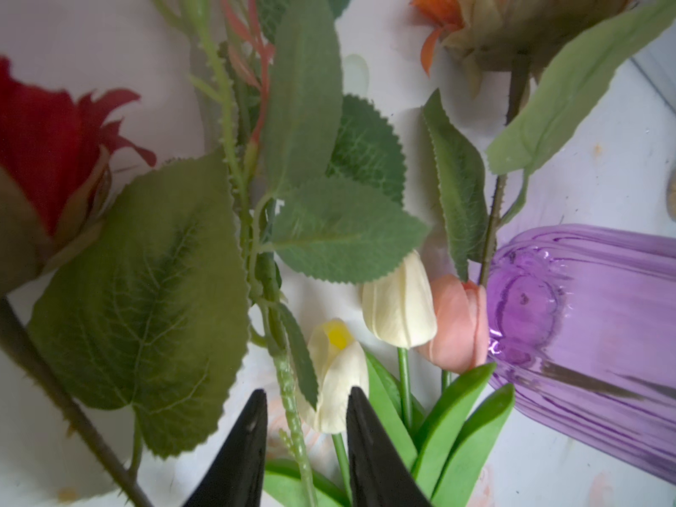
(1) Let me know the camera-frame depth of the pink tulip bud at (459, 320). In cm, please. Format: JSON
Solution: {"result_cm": 13.9}
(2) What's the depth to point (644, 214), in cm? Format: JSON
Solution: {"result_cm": 26.1}
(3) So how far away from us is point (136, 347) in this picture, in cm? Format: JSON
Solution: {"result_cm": 8.5}
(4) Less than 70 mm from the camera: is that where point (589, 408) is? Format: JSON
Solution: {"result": false}
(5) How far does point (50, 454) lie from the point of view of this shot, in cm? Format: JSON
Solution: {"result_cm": 9.7}
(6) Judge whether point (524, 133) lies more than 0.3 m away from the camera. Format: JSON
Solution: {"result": false}
